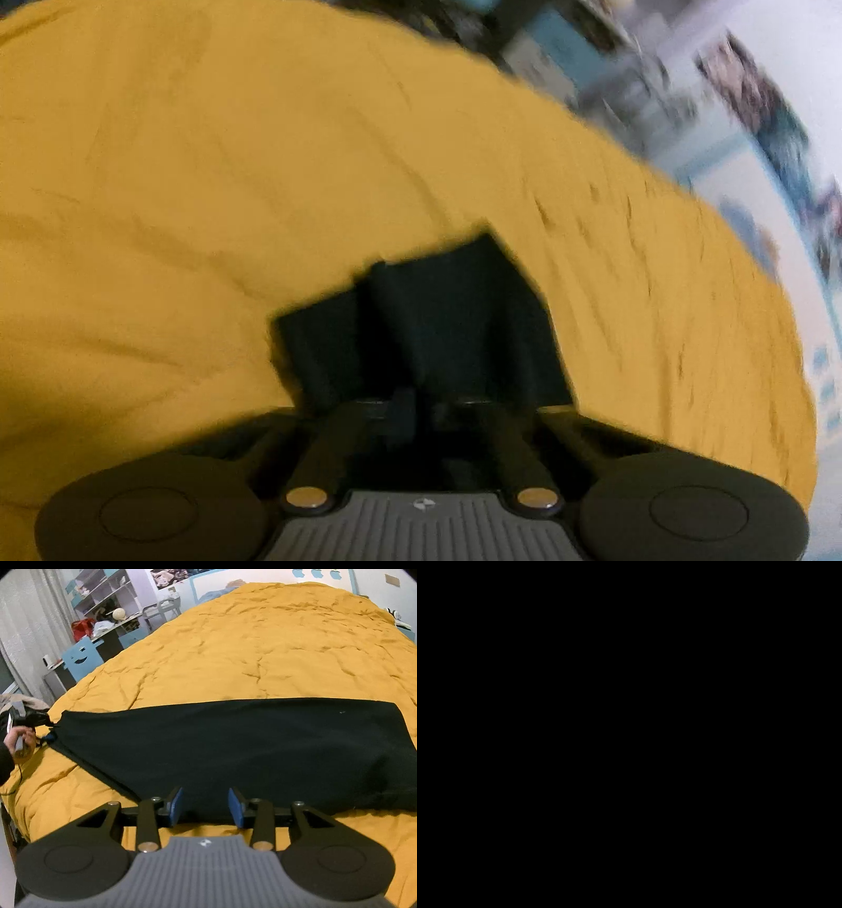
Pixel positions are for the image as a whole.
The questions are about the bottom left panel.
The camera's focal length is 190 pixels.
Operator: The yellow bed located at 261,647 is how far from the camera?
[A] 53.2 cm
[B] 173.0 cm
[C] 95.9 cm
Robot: [A]
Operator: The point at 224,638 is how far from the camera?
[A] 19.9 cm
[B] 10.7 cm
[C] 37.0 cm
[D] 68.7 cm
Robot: [D]
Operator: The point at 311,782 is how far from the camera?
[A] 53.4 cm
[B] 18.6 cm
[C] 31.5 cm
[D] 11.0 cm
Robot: [B]
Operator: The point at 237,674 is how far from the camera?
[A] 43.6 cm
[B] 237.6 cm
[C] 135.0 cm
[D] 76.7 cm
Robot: [A]
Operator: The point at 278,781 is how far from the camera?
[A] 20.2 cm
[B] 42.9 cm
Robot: [A]
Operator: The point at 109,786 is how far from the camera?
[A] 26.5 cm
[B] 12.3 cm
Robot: [A]
